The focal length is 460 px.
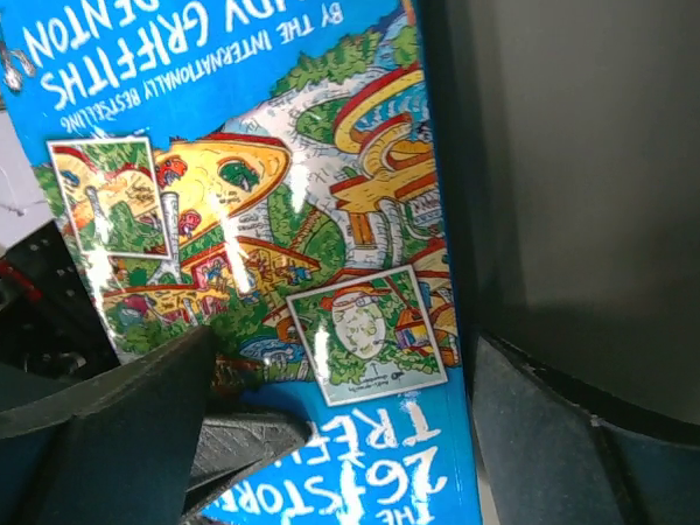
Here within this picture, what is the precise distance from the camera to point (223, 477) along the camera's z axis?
0.15 m

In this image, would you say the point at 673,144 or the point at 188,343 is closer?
the point at 673,144

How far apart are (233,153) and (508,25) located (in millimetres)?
72

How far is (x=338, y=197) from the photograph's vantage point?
11.5 cm

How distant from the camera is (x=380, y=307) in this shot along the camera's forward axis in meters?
0.12

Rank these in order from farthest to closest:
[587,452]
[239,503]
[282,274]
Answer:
[239,503], [282,274], [587,452]

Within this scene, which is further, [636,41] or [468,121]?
[468,121]

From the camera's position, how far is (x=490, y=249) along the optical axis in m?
0.13

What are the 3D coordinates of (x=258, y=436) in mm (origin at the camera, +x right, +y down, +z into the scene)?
(-29, 55, 142)

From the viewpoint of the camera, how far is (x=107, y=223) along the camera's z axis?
137mm

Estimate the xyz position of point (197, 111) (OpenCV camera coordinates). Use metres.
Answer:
(-0.039, -0.038, 0.116)

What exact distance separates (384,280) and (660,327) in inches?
2.51

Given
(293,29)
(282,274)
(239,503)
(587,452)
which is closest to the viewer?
(587,452)

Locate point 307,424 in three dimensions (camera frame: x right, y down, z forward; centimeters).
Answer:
(-1.3, 5.0, 14.1)

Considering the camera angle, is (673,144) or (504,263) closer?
(673,144)

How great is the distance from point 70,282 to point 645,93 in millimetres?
200

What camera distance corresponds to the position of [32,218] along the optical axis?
0.69m

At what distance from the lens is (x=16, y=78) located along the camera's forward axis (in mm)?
128

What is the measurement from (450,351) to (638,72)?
7.6 centimetres

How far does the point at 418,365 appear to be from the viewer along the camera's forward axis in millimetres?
126

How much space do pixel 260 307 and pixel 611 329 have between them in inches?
3.61

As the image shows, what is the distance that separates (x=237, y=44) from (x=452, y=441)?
120 mm

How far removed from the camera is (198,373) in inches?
4.92
